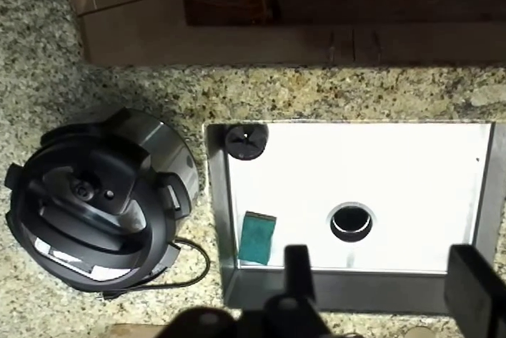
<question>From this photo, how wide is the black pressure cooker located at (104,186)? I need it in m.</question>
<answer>About 0.281 m.</answer>
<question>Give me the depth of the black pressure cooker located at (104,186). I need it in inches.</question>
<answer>That's 26.7 in.</answer>
